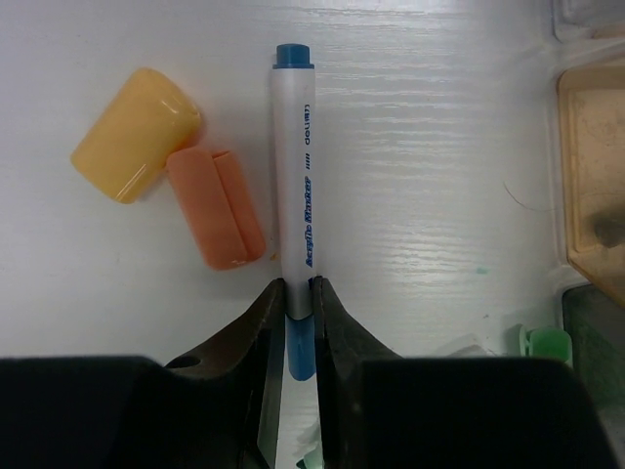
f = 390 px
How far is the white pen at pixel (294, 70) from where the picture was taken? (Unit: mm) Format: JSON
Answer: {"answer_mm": 117}
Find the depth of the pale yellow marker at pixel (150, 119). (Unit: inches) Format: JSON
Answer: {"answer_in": 5}
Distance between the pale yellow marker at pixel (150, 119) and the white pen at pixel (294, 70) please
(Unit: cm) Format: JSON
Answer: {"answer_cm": 5}
